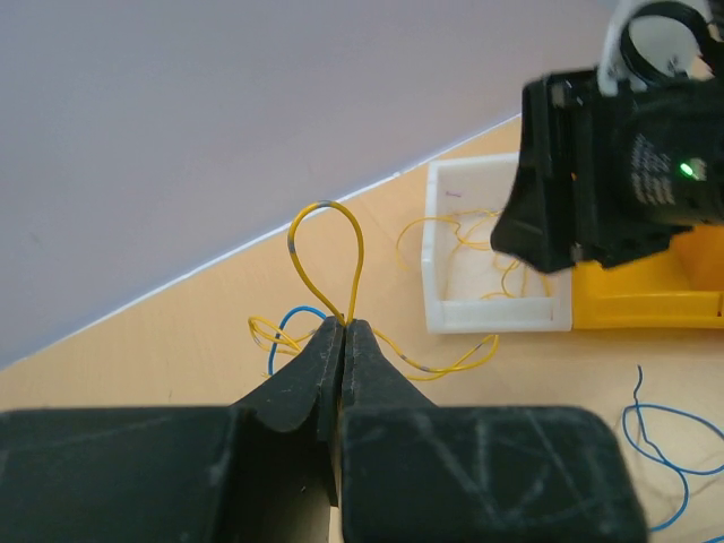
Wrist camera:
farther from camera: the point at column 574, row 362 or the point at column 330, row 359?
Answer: The point at column 574, row 362.
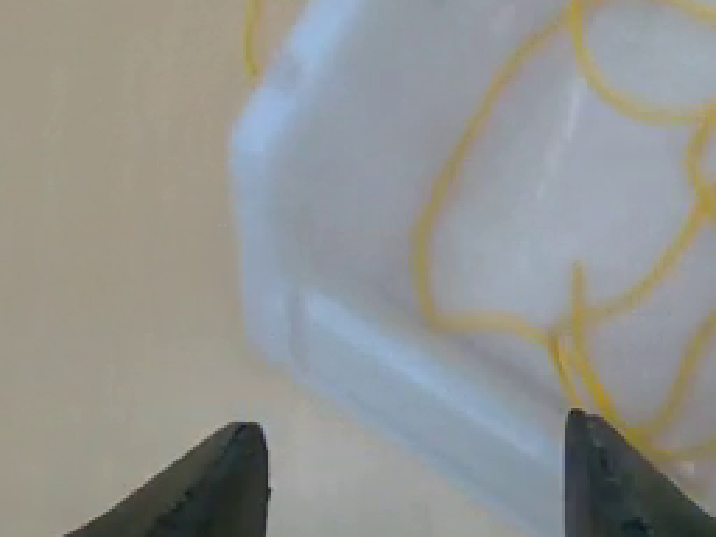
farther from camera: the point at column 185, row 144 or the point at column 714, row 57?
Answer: The point at column 185, row 144.
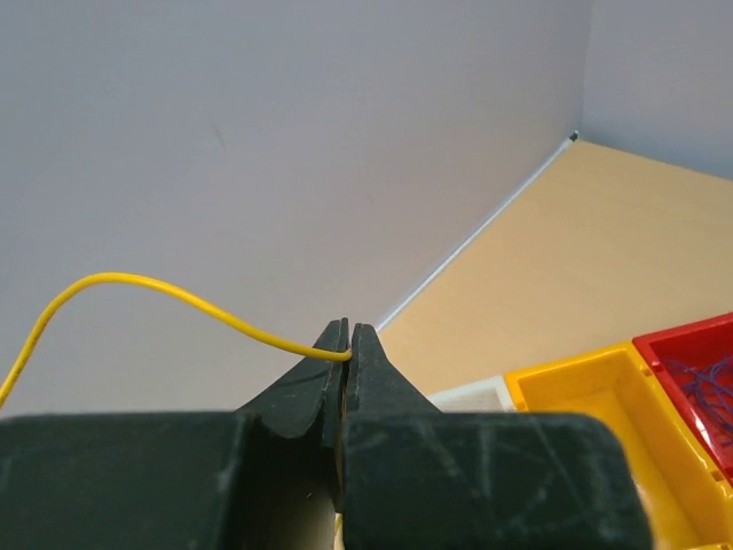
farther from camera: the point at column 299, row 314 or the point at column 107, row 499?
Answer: The point at column 299, row 314.
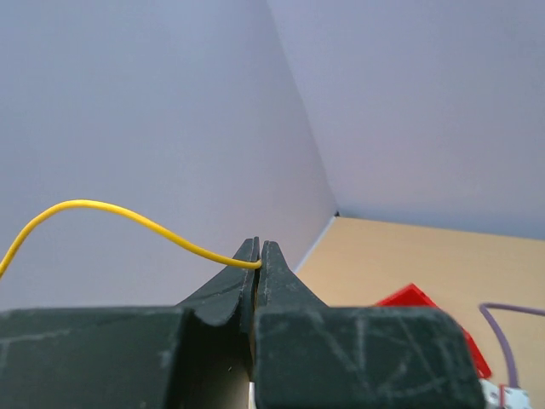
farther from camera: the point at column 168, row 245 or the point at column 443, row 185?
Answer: The point at column 443, row 185.
